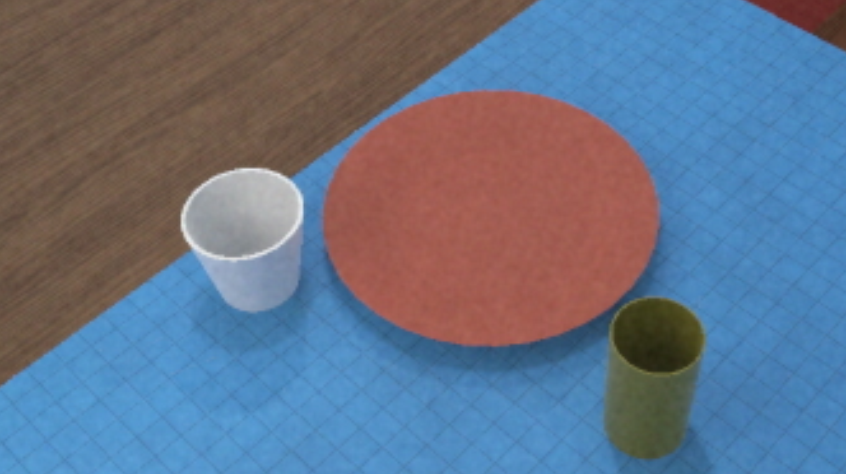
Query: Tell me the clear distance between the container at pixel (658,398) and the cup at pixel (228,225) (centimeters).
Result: 23.7 centimetres.
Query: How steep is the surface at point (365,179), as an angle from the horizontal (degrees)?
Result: 21 deg.
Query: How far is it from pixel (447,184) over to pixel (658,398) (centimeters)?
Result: 29.5 centimetres.
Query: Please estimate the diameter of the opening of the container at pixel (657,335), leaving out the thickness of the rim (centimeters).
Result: 5.7 centimetres.
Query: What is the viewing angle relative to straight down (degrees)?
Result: 40 deg.
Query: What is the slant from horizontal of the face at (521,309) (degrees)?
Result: 19 deg.
